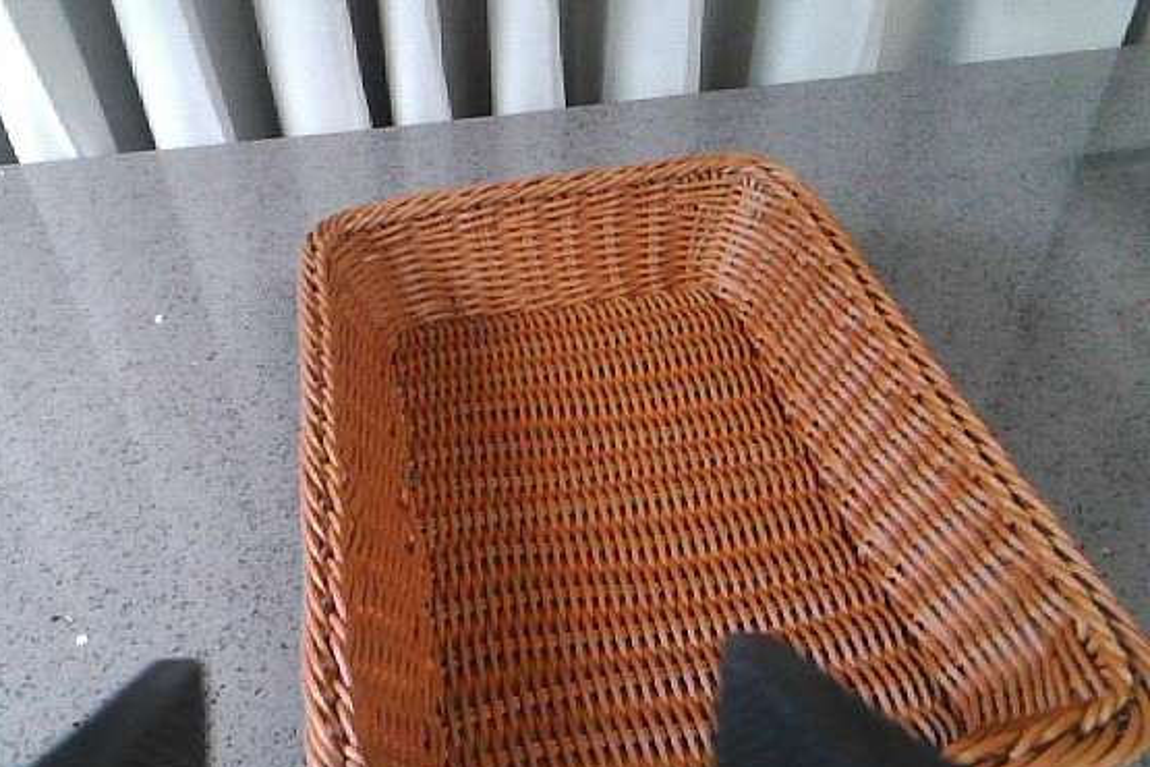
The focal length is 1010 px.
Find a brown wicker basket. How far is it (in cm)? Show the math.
Location: (374, 540)
Endpoints: (308, 556), (1008, 461)
Size in pixels = √((1008 - 308)² + (556 - 461)²) = 706 px
True size ≈ 23.8 cm
Distance = focal length · true size / size in pixels = 1010 · 23.8 / 706 = 34.0 cm
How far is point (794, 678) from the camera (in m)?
0.100
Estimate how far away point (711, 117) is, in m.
0.676
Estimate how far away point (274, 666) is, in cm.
38.6
